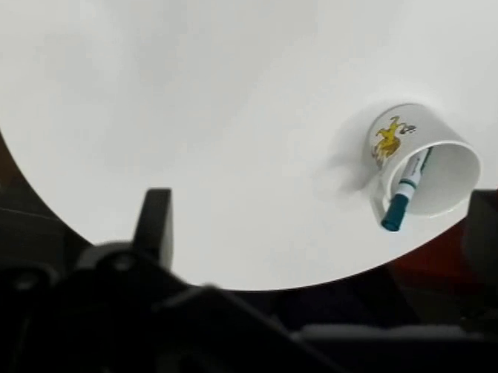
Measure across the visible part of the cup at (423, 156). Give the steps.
Real size ~ 11.2 cm
Edge pixels: (423, 106), (423, 216)
Size in pixels = 216 - 106 = 110 px
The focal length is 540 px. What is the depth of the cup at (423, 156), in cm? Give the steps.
Depth = focal length * real size / size in pixels = 540 * 11.2 / 110 = 55.0 cm
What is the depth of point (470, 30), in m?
0.537
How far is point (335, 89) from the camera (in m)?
0.559
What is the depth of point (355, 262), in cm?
70.8
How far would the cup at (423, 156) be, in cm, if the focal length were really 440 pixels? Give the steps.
Depth = focal length * real size / size in pixels = 440 * 11.2 / 110 = 44.8 cm
